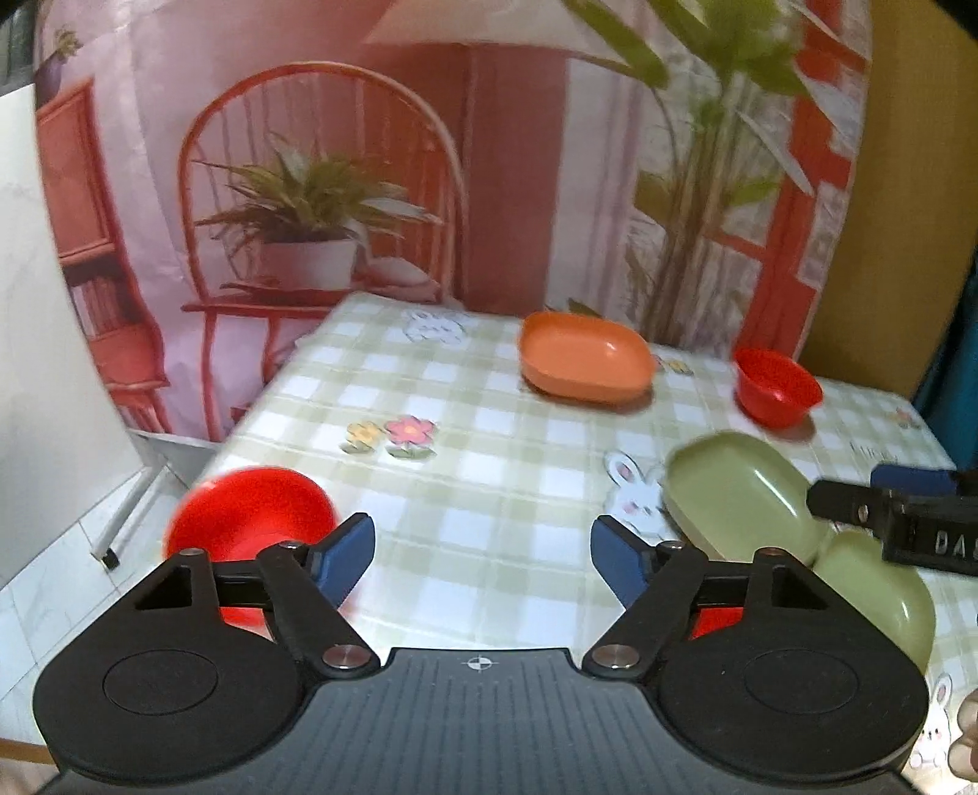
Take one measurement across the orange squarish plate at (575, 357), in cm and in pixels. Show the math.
Actual size: about 15.1 cm
Opposite edges: (519, 347), (654, 370)
Apparent size = sqrt((654 - 519)^2 + (370 - 347)^2) = 137 px
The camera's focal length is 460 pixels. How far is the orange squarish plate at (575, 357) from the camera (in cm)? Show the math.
Distance = focal length * actual size / apparent size = 460 * 15.1 / 137 = 50.7 cm
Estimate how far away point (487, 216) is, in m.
0.55
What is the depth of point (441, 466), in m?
0.38
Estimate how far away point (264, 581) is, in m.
0.08
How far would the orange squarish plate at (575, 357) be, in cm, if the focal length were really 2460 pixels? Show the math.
Distance = focal length * actual size / apparent size = 2460 * 15.1 / 137 = 271.1 cm
